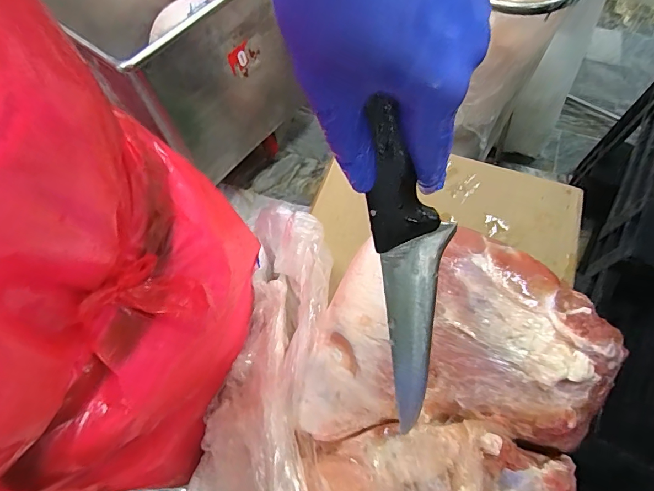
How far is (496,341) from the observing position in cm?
34.8

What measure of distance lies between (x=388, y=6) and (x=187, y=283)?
0.775ft

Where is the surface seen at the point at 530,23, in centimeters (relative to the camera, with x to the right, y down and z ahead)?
(36.3, -39.5, 72.2)

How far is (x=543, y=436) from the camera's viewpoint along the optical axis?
332 millimetres

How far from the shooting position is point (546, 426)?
0.329 m

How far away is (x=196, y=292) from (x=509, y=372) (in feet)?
0.866

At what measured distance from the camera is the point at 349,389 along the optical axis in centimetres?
36.1

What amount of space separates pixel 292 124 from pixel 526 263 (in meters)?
1.373

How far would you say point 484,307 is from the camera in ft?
1.175

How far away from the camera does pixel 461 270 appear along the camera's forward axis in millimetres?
375

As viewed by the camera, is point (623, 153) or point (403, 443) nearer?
point (403, 443)

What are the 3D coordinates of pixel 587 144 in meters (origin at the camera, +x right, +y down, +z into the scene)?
(1.025, -0.397, 1.600)

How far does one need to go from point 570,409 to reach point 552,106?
4.286 ft

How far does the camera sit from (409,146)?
191 mm

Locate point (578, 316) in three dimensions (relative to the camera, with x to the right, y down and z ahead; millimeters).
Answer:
(221, 63, 357)

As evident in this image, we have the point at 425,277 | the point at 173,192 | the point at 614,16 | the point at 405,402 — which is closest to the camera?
the point at 425,277

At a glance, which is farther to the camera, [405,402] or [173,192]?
[173,192]

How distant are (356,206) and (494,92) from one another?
1.559 feet

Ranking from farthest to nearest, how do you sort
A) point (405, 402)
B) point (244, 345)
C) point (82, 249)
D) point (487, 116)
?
point (487, 116)
point (244, 345)
point (405, 402)
point (82, 249)

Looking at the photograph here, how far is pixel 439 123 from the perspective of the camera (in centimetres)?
17.5

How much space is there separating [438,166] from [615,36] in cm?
223.9

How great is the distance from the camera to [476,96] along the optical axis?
85.3 centimetres
